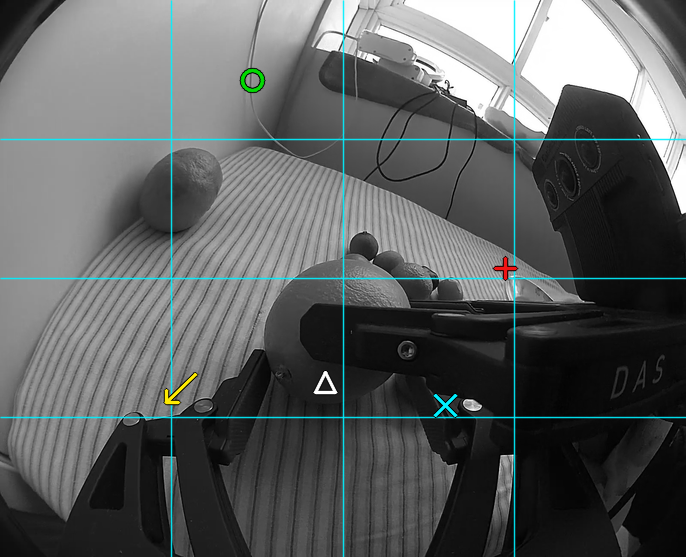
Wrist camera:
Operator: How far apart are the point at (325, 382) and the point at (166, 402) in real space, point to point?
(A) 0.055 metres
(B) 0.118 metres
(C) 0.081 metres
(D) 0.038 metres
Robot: C
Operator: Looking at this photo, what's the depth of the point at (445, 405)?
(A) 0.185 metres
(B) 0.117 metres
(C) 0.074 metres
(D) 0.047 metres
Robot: C
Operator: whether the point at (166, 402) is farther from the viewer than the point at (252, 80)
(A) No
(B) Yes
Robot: A
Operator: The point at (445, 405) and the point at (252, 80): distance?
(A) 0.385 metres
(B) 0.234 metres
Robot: A
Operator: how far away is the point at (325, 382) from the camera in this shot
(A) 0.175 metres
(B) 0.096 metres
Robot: B
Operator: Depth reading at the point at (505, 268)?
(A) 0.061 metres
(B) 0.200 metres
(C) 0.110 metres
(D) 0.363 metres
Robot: D
